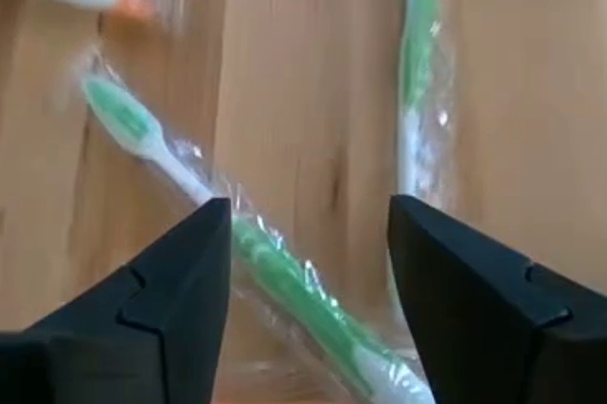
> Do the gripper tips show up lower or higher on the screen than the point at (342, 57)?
lower
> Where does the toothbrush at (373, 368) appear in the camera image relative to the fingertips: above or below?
below
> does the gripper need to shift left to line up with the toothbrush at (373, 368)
no
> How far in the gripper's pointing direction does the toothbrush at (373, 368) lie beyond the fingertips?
1.1 inches
